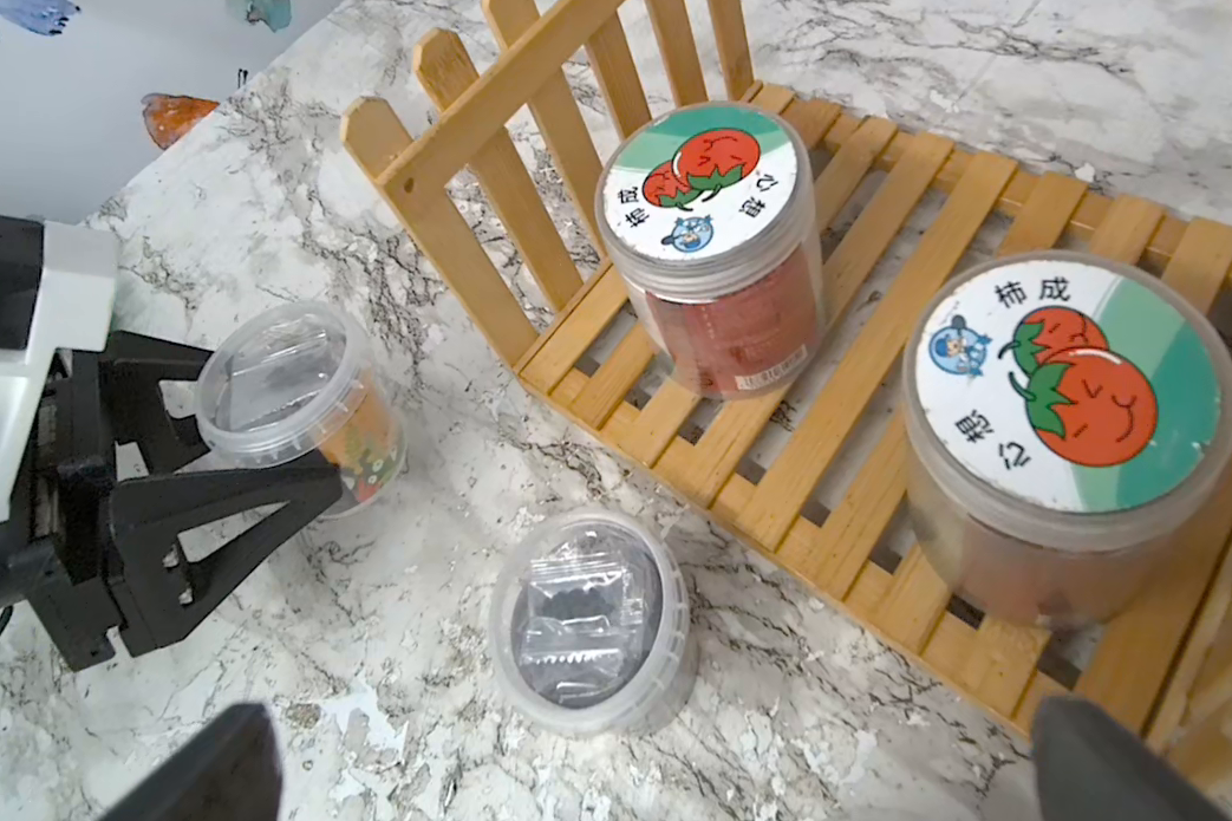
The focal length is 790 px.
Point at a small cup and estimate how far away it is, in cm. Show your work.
Location: (288, 384)
Edge pixels: (219, 347), (403, 464)
Apparent size = sqrt((403 - 219)**2 + (464 - 347)**2) = 218 px
Actual size ~ 8.6 cm
Distance = focal length * actual size / apparent size = 790 * 8.6 / 218 = 31.2 cm
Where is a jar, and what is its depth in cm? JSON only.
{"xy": [1068, 384], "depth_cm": 21.9}
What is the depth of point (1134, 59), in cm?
41.5
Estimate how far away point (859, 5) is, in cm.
49.7
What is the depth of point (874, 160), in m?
0.403
